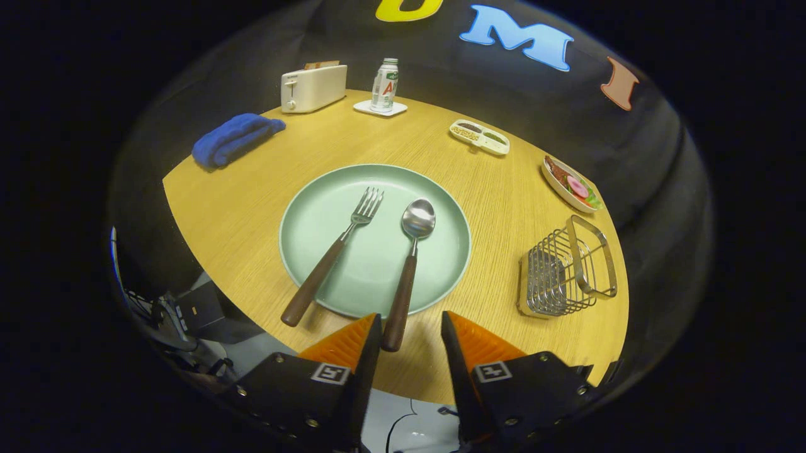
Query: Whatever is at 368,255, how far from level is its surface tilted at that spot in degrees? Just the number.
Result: 1
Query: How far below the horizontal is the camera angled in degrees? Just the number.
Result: 54
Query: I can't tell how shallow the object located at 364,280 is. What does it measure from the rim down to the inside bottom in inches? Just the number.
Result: 0.9
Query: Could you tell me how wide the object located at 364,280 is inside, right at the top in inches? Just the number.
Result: 7.7
